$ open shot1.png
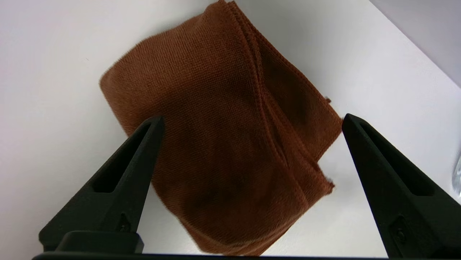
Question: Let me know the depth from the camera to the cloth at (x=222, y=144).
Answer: About 15.3 centimeters.

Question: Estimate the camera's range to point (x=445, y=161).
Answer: About 21.7 centimeters.

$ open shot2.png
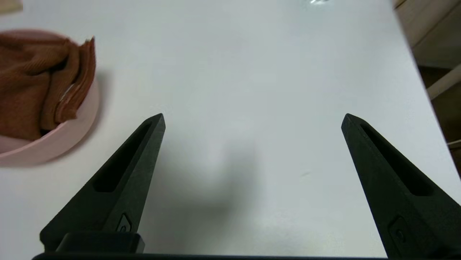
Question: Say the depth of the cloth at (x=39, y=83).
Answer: About 18.5 centimeters.

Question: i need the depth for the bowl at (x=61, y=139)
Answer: About 21.4 centimeters.

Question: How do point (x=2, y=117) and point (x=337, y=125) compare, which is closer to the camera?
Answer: Point (x=2, y=117).

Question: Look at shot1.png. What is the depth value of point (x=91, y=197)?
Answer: About 6.9 centimeters.

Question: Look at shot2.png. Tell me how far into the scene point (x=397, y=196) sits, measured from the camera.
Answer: About 7.5 centimeters.

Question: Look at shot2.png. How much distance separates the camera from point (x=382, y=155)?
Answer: About 9.2 centimeters.

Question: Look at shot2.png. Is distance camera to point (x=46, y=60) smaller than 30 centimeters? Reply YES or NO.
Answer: YES.

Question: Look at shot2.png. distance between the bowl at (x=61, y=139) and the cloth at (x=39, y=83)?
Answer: About 5.5 centimeters.

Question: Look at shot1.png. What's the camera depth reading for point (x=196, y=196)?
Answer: About 15.5 centimeters.

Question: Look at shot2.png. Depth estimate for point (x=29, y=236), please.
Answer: About 22.2 centimeters.

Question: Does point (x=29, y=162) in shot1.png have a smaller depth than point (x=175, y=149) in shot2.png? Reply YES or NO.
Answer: YES.

